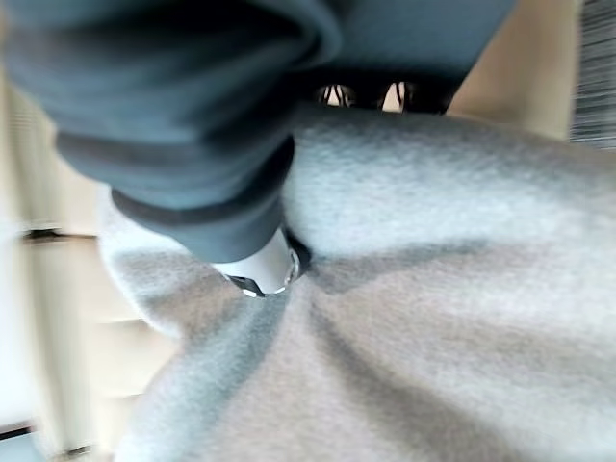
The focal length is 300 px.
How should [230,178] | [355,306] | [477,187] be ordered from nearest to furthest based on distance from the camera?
[230,178] < [477,187] < [355,306]

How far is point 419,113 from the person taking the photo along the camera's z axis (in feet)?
0.298

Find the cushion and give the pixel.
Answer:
(433, 289)

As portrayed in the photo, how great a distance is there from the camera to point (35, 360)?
0.814 meters

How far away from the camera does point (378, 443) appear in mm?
102

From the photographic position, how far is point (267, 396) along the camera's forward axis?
0.114 metres

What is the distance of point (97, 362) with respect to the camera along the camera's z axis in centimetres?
82.9

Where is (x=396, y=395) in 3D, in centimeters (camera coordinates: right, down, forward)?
(3.6, 5.2, 10.6)

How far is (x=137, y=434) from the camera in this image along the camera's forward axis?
117 mm

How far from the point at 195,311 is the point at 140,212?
0.184ft

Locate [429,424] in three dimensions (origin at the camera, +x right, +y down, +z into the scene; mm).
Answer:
(46, 61, 104)

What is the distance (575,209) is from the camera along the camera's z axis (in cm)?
8.9

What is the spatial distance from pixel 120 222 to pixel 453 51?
10.9 cm

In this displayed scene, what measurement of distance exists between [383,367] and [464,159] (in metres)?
0.073

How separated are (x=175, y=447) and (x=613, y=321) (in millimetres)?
154

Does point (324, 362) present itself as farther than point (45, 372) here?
No

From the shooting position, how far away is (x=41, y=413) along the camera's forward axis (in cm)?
83.9

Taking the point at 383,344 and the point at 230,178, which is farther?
the point at 383,344
